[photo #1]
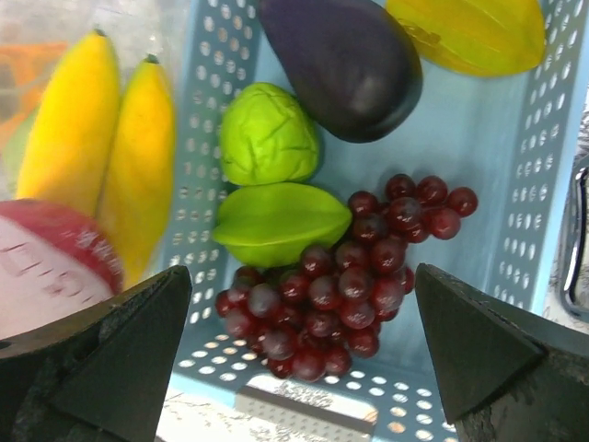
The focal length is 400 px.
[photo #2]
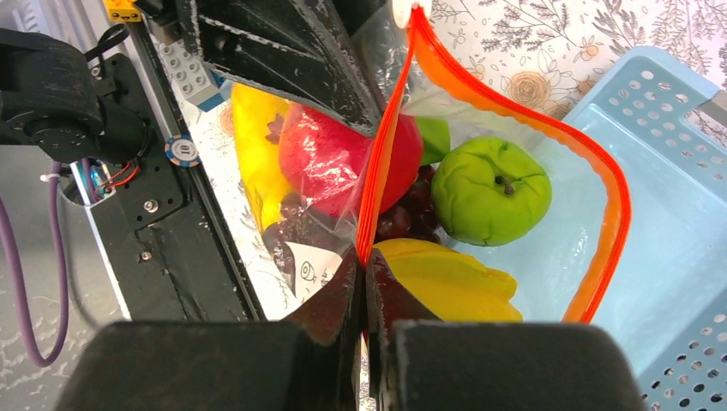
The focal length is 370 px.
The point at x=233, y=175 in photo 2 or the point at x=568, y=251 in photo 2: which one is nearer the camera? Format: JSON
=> {"value": "point at x=568, y=251 in photo 2"}
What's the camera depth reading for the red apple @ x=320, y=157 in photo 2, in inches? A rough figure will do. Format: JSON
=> {"value_in": 7}
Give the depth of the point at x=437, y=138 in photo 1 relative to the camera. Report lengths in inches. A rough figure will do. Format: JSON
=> {"value_in": 11}
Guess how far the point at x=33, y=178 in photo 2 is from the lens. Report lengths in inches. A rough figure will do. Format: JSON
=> {"value_in": 17}
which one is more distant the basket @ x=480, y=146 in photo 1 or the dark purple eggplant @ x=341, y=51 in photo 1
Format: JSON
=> {"value": "basket"}
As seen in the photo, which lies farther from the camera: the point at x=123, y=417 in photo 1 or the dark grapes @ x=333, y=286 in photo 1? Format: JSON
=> {"value": "dark grapes @ x=333, y=286 in photo 1"}
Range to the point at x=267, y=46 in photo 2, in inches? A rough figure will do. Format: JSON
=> {"value_in": 6}
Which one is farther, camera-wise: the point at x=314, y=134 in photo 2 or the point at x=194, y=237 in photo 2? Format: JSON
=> {"value": "point at x=194, y=237 in photo 2"}
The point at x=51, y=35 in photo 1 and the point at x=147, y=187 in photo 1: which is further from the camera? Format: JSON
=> {"value": "point at x=51, y=35 in photo 1"}
